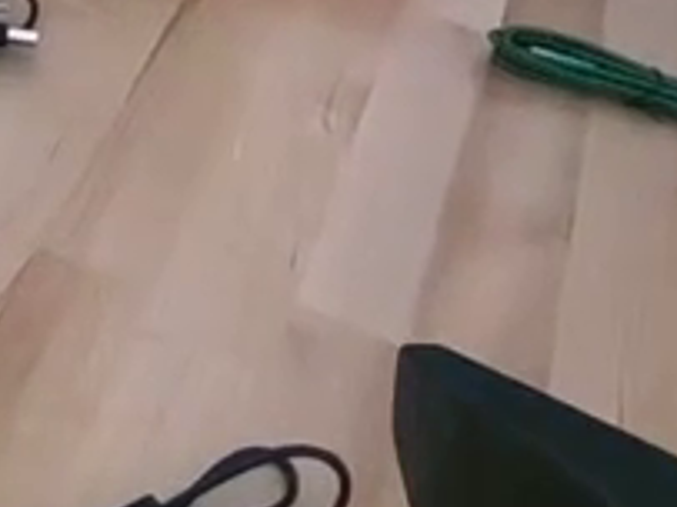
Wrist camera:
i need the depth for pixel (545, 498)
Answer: Around 0.085 meters.
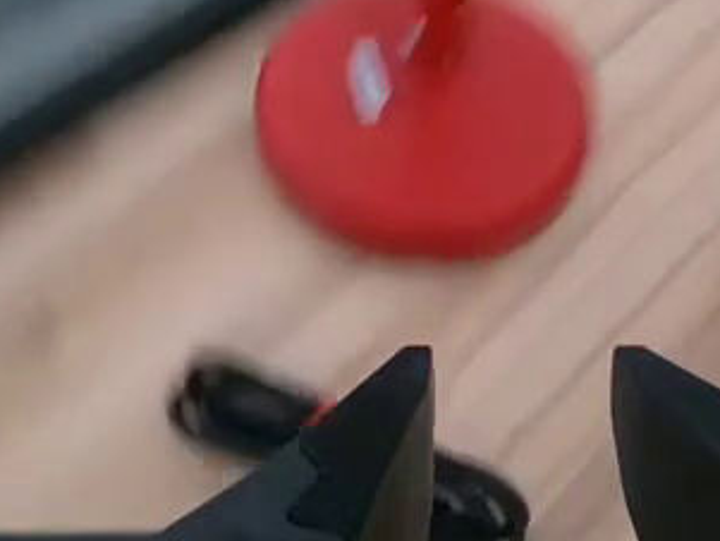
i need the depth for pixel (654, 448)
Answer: Around 0.086 meters.
